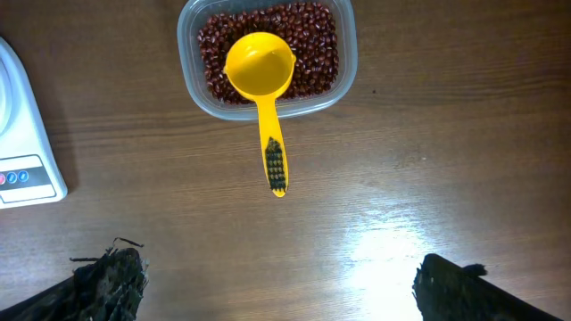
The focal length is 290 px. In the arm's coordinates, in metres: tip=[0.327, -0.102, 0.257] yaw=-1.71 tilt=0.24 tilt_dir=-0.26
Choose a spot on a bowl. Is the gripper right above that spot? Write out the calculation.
Bowl: at (294, 105)
Spot straight below the gripper: (278, 163)
Gap right in the image ~ 0.015 m
Gap up in the image ~ 0.051 m
Image right, in the arm's axes = (cos(yaw), sin(yaw)) = (cos(-1.71), sin(-1.71)) = (-0.139, -0.990)
Image up, in the arm's axes = (-sin(yaw), cos(yaw)) = (0.990, -0.139)
Move = gap right * image right + gap up * image up = 0.015 * (-0.139, -0.990) + 0.051 * (0.990, -0.139) = (0.048, -0.022) m
Target = tip + move = (0.327, -0.102) + (0.048, -0.022) = (0.375, -0.124) m
Length of the move = sqrt(0.048**2 + (-0.022)**2) = 0.053 m
Lined up (within 0.02 m)? 0.053 >= 0.02, so no
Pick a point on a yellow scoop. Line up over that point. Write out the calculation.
Yellow scoop: at (260, 59)
Spot straight below the gripper: (278, 163)
Gap right in the image ~ -0.017 m
Gap up in the image ~ 0.096 m
Image right, in the arm's axes = (cos(yaw), sin(yaw)) = (cos(-1.71), sin(-1.71)) = (-0.139, -0.990)
Image up, in the arm's axes = (-sin(yaw), cos(yaw)) = (0.990, -0.139)
Move = gap right * image right + gap up * image up = -0.017 * (-0.139, -0.990) + 0.096 * (0.990, -0.139) = (0.097, 0.003) m
Target = tip + move = (0.327, -0.102) + (0.097, 0.003) = (0.424, -0.099) m
Length of the move = sqrt(0.097**2 + 0.003**2) = 0.097 m
Lined up before moving (within 0.02 m)? 0.097 >= 0.02, so no
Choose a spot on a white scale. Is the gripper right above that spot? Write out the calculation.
White scale: at (32, 185)
Spot straight below the gripper: (278, 163)
Gap right in the image ~ -0.295 m
Gap up in the image ~ -0.046 m
Image right, in the arm's axes = (cos(yaw), sin(yaw)) = (cos(-1.71), sin(-1.71)) = (-0.139, -0.990)
Image up, in the arm's axes = (-sin(yaw), cos(yaw)) = (0.990, -0.139)
Move = gap right * image right + gap up * image up = -0.295 * (-0.139, -0.990) + (-0.046) * (0.990, -0.139) = (-0.005, 0.298) m
Target = tip + move = (0.327, -0.102) + (-0.005, 0.298) = (0.322, 0.196) m
Length of the move = sqrt((-0.005)**2 + 0.298**2) = 0.298 m
Lined up (within 0.02 m)? 0.298 >= 0.02, so no
